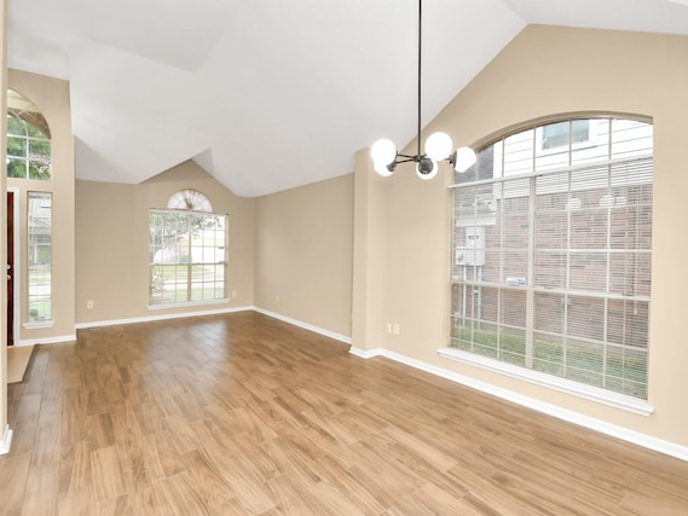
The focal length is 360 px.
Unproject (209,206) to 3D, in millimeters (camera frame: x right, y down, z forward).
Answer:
(-2651, -1033, 7202)

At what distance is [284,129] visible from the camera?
4770 mm

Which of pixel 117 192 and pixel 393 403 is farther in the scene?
pixel 117 192

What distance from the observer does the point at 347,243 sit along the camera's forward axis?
207 inches

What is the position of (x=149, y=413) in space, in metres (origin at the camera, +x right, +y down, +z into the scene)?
(-1.58, 1.28, 2.99)

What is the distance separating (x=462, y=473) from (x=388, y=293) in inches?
99.3

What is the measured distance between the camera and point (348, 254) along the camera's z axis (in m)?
5.24

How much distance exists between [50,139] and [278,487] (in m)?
5.61

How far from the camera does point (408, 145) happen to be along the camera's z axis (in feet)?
14.0

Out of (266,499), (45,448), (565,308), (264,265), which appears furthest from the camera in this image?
(264,265)

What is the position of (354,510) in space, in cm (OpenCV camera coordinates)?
(6, 134, 188)

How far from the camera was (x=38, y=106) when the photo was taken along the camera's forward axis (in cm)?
501

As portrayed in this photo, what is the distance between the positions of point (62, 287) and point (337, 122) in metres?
4.49

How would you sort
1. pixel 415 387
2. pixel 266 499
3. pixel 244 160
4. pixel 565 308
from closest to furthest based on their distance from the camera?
pixel 266 499
pixel 565 308
pixel 415 387
pixel 244 160

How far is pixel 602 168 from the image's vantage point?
274cm

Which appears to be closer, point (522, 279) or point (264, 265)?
point (522, 279)

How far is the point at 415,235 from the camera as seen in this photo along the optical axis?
4140 millimetres

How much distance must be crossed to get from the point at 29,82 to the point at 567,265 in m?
6.85

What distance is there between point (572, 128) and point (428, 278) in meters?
1.96

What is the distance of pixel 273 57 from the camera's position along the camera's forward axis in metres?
3.56

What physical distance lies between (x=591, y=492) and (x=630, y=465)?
1.60ft

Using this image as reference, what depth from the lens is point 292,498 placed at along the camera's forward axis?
198 cm
